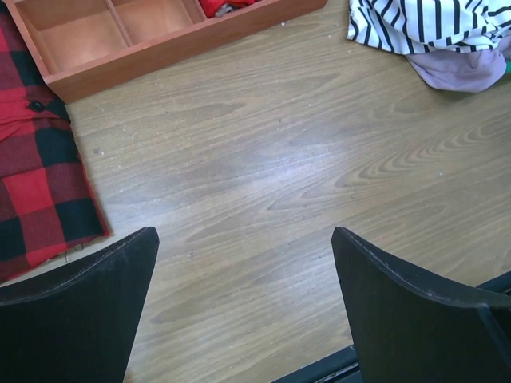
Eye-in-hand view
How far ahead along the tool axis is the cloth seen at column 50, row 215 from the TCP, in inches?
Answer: 3.8 inches
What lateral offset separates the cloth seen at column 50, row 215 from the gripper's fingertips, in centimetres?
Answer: left by 19.5 centimetres
